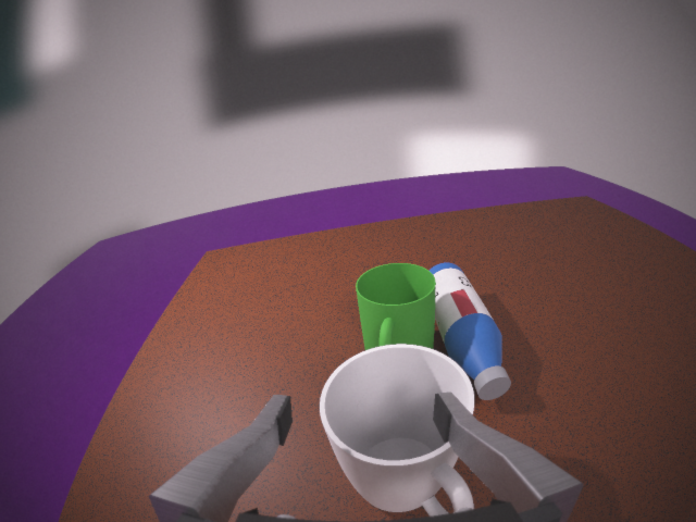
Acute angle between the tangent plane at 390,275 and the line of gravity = 0 degrees
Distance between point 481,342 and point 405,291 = 0.102m
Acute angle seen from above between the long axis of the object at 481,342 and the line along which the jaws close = 90 degrees
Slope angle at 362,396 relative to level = 88 degrees
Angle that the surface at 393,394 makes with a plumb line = 3 degrees
